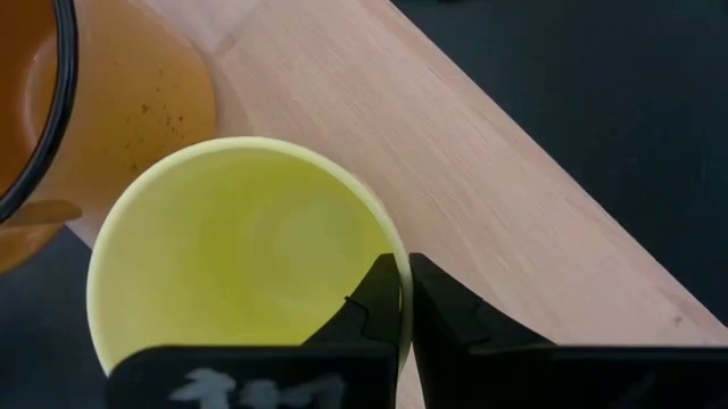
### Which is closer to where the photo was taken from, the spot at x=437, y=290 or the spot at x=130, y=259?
spot at x=437, y=290

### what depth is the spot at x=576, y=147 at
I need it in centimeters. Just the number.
22.1

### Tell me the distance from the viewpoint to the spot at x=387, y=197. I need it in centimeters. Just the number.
17.6

